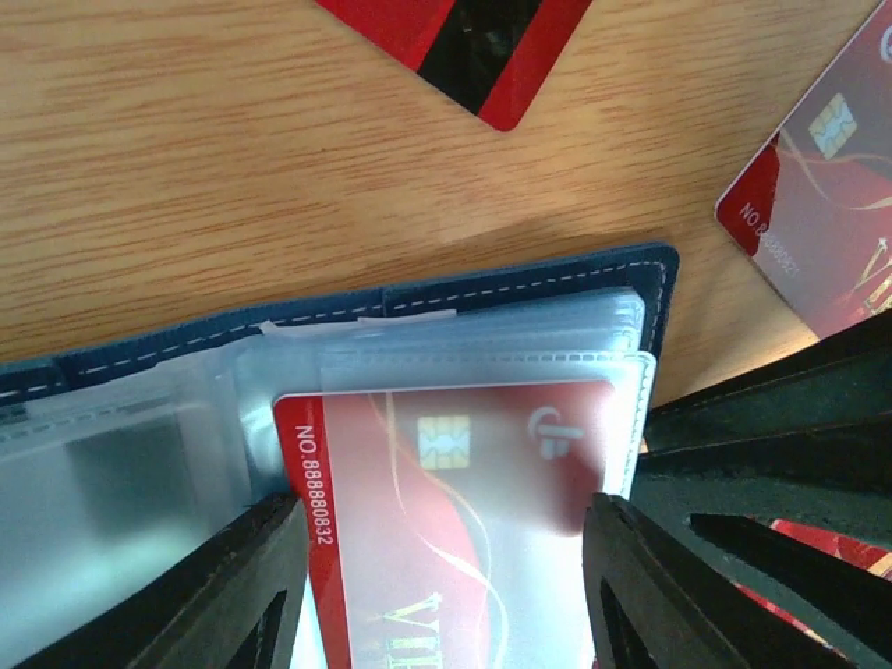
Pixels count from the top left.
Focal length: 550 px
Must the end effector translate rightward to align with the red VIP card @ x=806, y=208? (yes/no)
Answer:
Yes.
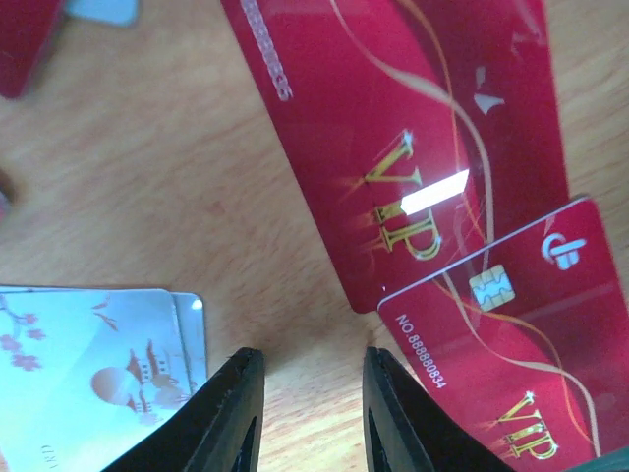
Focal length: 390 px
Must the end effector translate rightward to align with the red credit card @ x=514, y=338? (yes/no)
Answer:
Yes.
